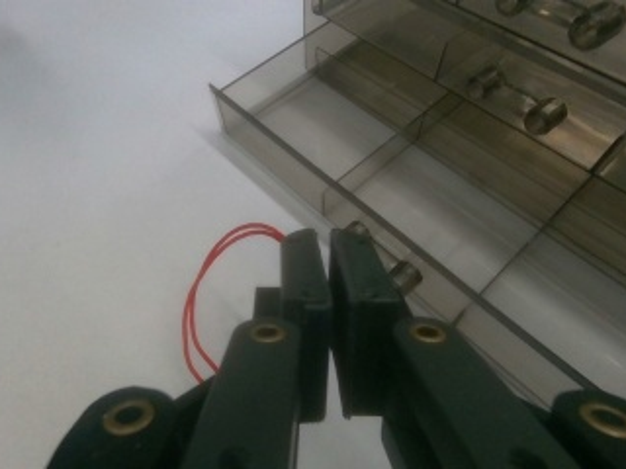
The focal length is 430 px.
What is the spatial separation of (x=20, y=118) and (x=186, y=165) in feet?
0.359

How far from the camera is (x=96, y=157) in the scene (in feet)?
0.714

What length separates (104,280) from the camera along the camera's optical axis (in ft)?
0.593

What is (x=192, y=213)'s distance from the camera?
0.200 metres

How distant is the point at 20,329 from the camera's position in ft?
0.552

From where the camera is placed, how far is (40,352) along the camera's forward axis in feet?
0.536

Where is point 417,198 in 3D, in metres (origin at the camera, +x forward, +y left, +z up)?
(0.204, -0.049, 0.017)

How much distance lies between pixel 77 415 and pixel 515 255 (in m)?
0.187

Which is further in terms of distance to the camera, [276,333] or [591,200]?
[591,200]

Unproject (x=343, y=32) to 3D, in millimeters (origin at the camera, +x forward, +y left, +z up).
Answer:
(216, -15, 103)

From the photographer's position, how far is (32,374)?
6.26 inches

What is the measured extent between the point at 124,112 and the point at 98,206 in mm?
66

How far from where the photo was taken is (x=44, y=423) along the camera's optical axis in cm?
15.0

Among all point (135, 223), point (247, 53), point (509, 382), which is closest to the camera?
point (509, 382)

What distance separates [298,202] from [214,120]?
7.4cm

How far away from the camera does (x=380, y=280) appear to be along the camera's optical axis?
0.079m

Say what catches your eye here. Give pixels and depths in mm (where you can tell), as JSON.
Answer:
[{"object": "thin red rubber band", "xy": [206, 294]}, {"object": "small knob", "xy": [405, 274], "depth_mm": 160}]

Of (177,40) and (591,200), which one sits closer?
(591,200)
